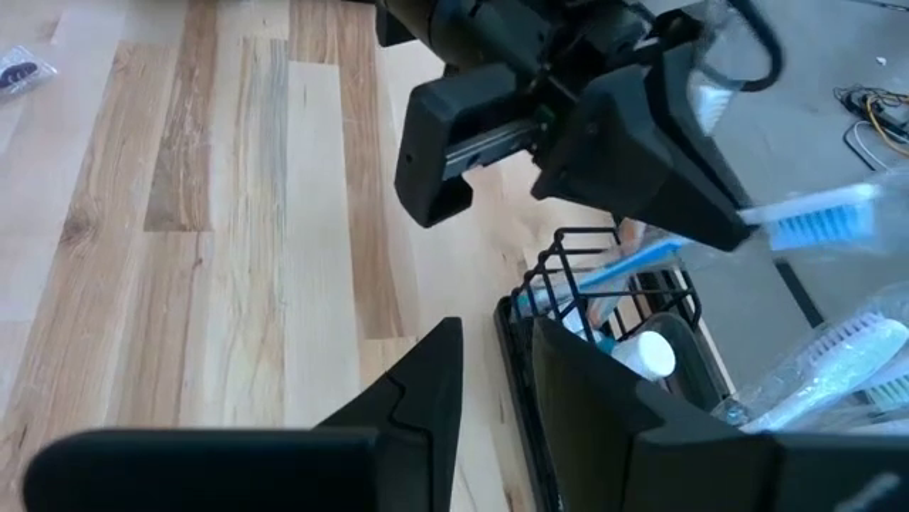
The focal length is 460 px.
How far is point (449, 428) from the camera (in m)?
0.07
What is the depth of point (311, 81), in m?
0.40
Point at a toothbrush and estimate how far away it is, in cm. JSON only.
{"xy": [857, 347], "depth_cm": 14.5}
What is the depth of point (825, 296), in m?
1.72
